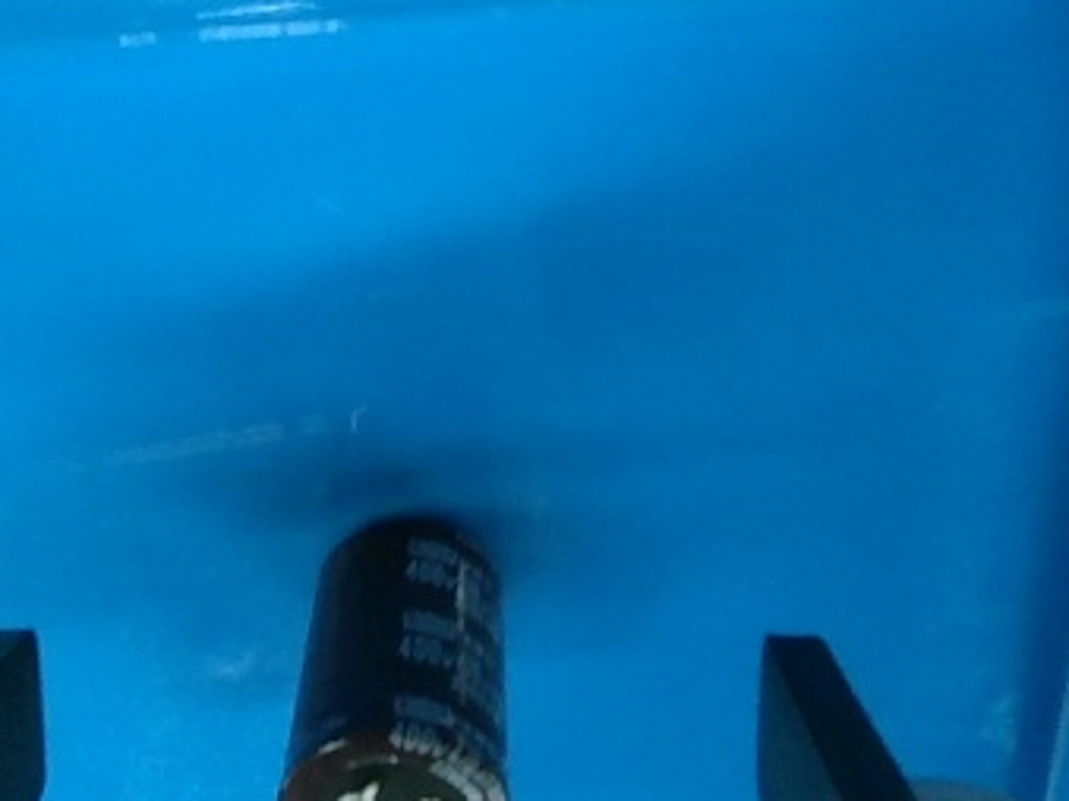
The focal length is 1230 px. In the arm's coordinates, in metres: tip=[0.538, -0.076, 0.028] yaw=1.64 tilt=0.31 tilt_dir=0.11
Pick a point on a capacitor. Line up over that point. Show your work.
Capacitor: pixel (402, 701)
Where the gripper would land: (399, 702)
Gap right in the picture: about 0.002 m
Gap up in the picture: about 0.009 m
Picture right, in the arm's axes = (cos(yaw), sin(yaw)) = (cos(1.64), sin(1.64)) = (-0.069, 0.998)
Picture up, in the arm's axes = (-sin(yaw), cos(yaw)) = (-0.998, -0.069)
Move = gap right * picture right + gap up * picture up = 0.002 * (-0.069, 0.998) + 0.009 * (-0.998, -0.069) = (-0.009, 0.001) m
New position = tip + move = (0.538, -0.076) + (-0.009, 0.001) = (0.529, -0.075) m
Length of the move = sqrt((-0.009)^2 + 0.001^2) = 0.009 m
Lined up already (within 0.02 m)? 0.009 < 0.02, so yes
